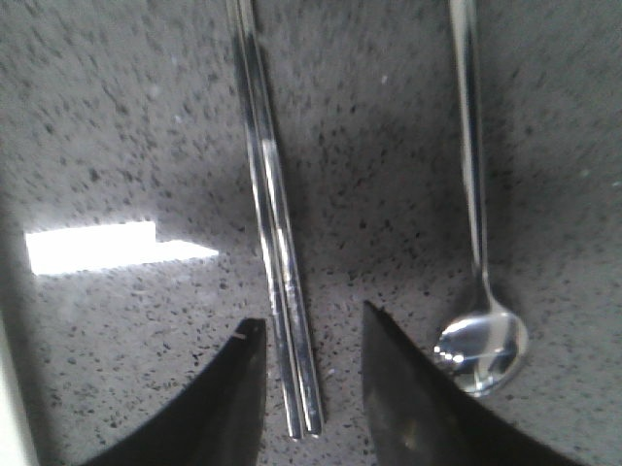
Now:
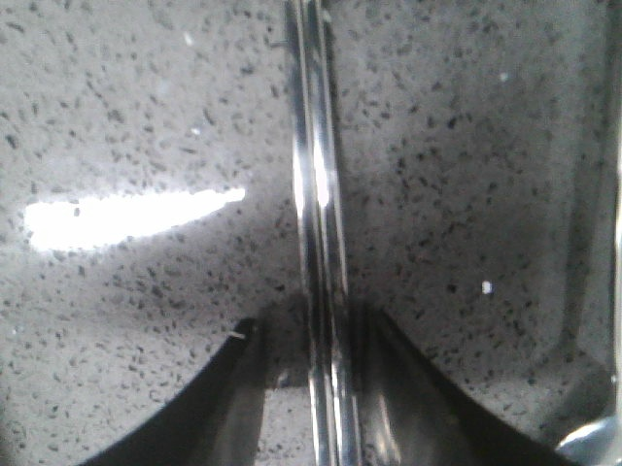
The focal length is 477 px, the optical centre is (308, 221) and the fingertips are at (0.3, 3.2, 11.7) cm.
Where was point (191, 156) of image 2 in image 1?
[175, 136]
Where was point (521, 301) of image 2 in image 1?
[412, 233]
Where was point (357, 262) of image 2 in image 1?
[295, 208]
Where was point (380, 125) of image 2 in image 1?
[305, 113]
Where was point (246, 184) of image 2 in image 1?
[214, 155]
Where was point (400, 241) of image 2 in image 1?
[324, 192]
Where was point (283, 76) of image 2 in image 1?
[236, 80]
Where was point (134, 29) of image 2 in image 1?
[135, 52]
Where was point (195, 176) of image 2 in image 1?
[178, 149]
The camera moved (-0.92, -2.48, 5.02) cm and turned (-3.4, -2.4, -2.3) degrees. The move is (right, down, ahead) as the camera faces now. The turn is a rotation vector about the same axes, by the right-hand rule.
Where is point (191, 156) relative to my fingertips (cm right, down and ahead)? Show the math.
In image 1: (175, 136)
Lens distortion: small
Without the rotation = (175, 136) rotated by (3.4, 2.4, 2.3) degrees = (199, 103)
Disparity in y = 103 - 156 = -53 px
Pixels from centre = 103 - 221 = -118 px
Depth = (focal length * move down - pixels from centre * move ahead) / disparity = (477 * (-2.48) - (-118) * 5.02) / (-53) = (-1182.96 - (-592.36)) / (-53) = -590.6 / (-53) = 11.1 cm
Right of the camera = (x - centre x) * depth / focal length = (191 - 308) * 11.1 / 477 = -2.7 cm
Down from the camera = (y - centre y) * depth / focal length = (156 - 221) * 11.1 / 477 = -1.5 cm
From the fingertips = (right, down, depth) - fingertips = (-2.7, -1.5, 11.1) - (0.3, 3.2, 11.7) = (-3.0, -4.7, -0.6) cm
Between the fingers? no
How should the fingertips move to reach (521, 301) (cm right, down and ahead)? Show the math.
In image 1: (412, 233)
Lens distortion: small
Without the rotation = (412, 233) rotated by (3.4, 2.4, 2.3) degrees = (433, 209)
Disparity in y = 209 - 301 = -92 px
Pixels from centre = 209 - 221 = -12 px
Depth = (focal length * move down - pixels from centre * move ahead) / disparity = (477 * (-2.48) - (-12) * 5.02) / (-92) = (-1182.96 - (-60.24)) / (-92) = -1122.72 / (-92) = 12.2 cm
Right of the camera = (x - centre x) * depth / focal length = (521 - 308) * 12.2 / 477 = 5.4 cm
Down from the camera = (y - centre y) * depth / focal length = (301 - 221) * 12.2 / 477 = 2.0 cm
From the fingertips = (right, down, depth) - fingertips = (5.4, 2.0, 12.2) - (0.3, 3.2, 11.7) = (5.1, -1.2, 0.5) cm
Between the fingers? no
